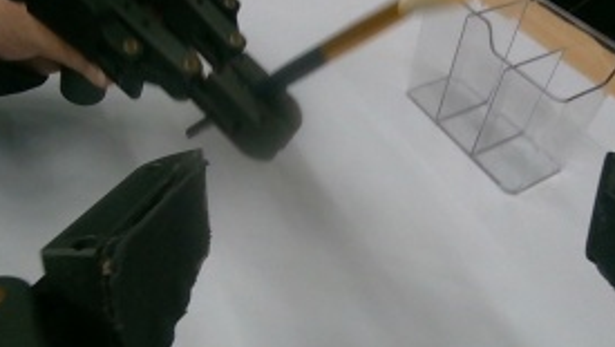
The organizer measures one hundred thirty millimetres across.
